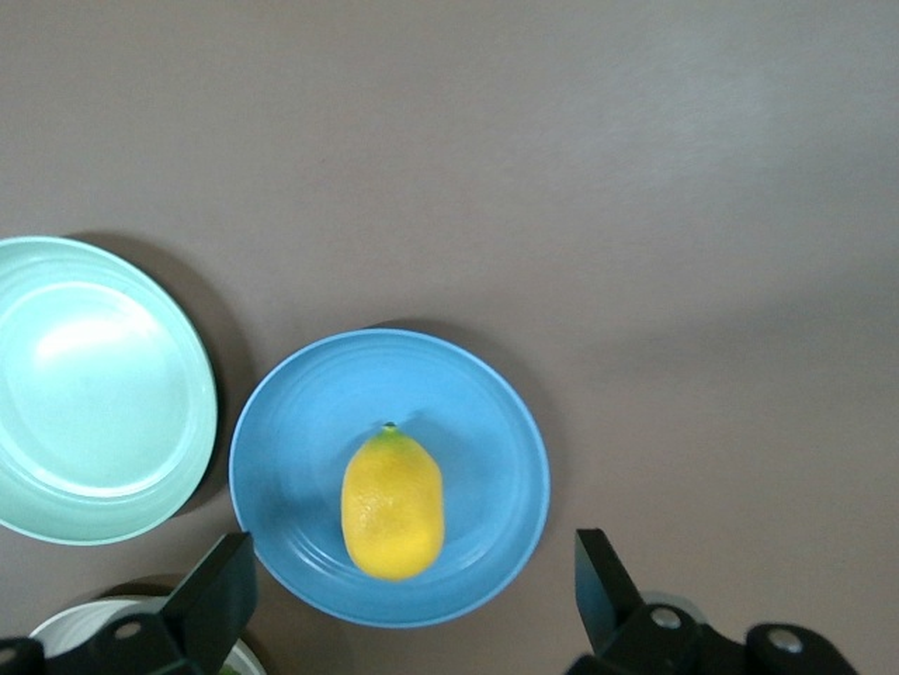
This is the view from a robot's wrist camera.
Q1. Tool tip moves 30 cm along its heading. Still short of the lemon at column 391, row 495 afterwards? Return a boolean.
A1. false

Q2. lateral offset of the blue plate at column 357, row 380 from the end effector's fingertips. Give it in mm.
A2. 46 mm to the left, roughly.

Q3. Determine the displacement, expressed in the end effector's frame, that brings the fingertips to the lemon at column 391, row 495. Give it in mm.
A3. The gripper should go 21 mm to the left, 40 mm down and 128 mm forward.

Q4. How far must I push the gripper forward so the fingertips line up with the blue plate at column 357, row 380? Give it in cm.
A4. About 17 cm along the axis.

